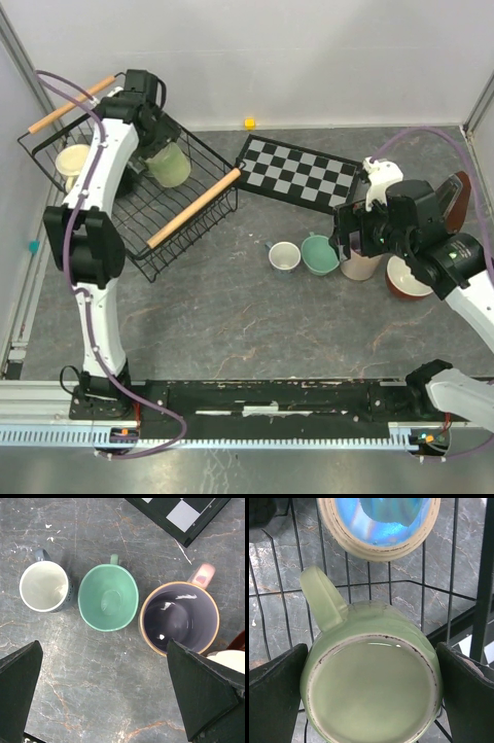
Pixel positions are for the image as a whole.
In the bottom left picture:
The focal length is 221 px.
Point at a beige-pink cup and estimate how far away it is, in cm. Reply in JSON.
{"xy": [179, 618], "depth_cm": 35.5}
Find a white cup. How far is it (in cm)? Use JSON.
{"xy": [44, 586], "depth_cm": 33.6}
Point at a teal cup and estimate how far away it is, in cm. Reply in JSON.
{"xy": [108, 597], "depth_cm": 36.8}
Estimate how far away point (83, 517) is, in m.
0.383
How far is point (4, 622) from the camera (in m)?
0.393
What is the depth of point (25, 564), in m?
0.392
